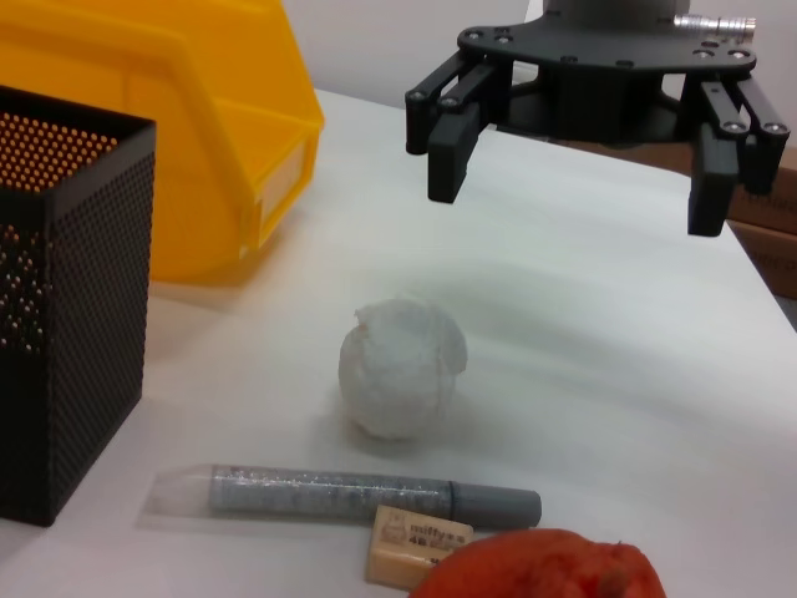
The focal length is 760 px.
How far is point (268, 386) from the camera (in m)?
0.32
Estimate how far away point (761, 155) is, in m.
0.23
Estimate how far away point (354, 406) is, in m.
0.28
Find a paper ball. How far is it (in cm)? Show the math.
Pixel: (401, 364)
Edges: (369, 434), (426, 303)
Size in pixels = √((426 − 369)² + (434 − 303)²) = 143 px
True size ≈ 5.5 cm
Depth = focal length × true size / size in pixels = 760 × 5.5 / 143 = 29.2 cm
